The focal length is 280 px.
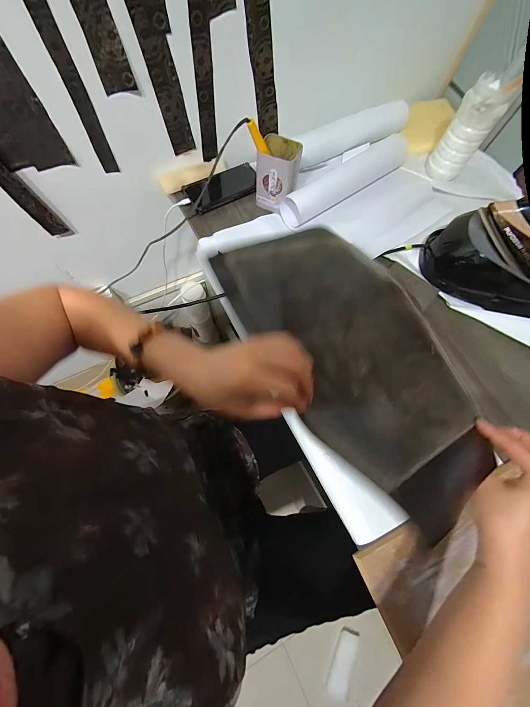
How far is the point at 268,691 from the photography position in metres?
0.870

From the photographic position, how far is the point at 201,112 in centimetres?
52.5

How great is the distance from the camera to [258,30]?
457 mm

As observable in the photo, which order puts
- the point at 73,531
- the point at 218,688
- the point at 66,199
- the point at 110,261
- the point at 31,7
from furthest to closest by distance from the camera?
the point at 110,261, the point at 66,199, the point at 31,7, the point at 218,688, the point at 73,531

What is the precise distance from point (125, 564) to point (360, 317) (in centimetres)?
35.4

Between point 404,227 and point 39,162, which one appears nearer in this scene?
point 39,162

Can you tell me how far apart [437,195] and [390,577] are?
72.7 centimetres

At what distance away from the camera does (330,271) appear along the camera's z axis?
394 mm

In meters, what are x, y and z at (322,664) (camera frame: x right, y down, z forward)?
(0.183, 0.989, 0.878)

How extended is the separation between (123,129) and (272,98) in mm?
298

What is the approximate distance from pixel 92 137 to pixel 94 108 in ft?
0.167

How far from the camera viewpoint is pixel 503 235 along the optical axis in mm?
445

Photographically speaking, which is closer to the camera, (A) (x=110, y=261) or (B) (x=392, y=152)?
(B) (x=392, y=152)

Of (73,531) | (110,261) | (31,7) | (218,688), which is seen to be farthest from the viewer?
(110,261)

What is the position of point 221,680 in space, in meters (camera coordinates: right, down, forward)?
(-0.031, 0.231, 0.195)

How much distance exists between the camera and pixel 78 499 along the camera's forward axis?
0.184 metres

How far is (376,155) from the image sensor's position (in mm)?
574

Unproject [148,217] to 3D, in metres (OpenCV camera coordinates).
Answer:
(-0.265, -0.309, 0.628)

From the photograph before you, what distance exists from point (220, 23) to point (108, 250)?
46.4 cm

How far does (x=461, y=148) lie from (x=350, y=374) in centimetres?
59.4

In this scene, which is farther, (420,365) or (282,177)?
(282,177)

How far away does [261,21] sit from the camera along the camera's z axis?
0.448 m

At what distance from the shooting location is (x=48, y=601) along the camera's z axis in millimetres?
139
